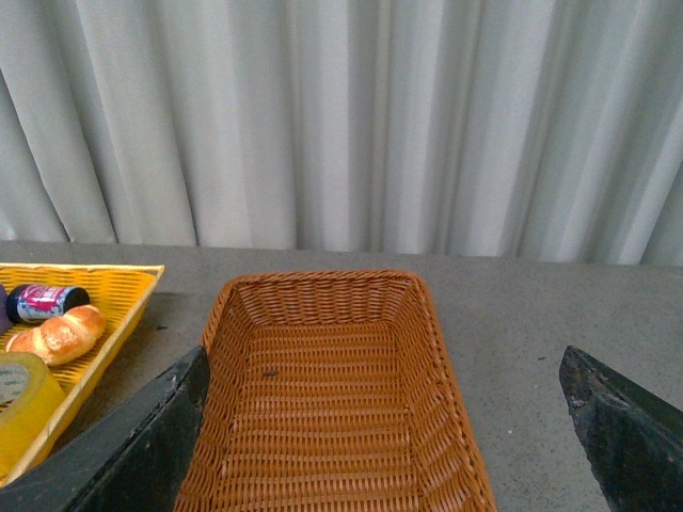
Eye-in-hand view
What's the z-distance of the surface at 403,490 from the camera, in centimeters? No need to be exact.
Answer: around 35 cm
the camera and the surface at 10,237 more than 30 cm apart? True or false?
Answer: true
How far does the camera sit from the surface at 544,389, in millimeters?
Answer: around 459 mm
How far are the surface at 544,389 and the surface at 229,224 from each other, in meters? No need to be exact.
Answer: around 0.53 m
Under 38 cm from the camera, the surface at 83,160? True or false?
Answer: false
